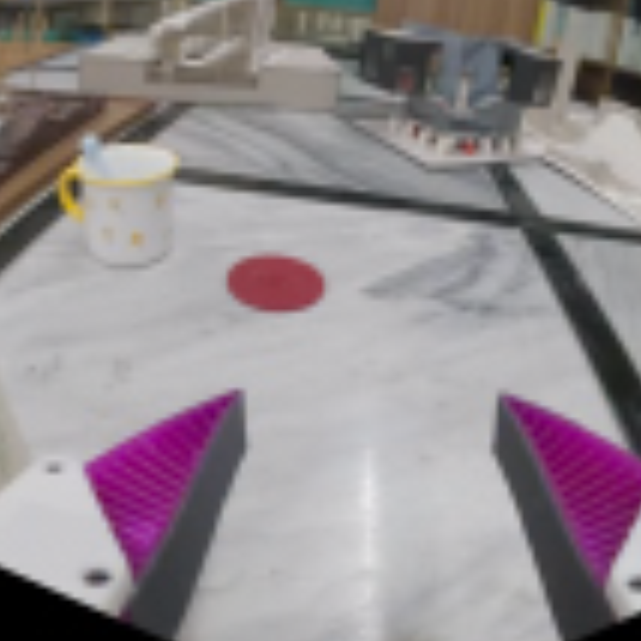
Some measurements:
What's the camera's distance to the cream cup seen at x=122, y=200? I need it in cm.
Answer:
~42.8cm
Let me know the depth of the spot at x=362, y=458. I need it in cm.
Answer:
~33.1cm
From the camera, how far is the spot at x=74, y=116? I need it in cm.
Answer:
~71.1cm
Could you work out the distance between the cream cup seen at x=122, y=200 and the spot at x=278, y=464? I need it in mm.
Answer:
~262mm
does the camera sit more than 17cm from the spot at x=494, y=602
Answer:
yes
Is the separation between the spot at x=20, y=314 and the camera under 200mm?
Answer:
no
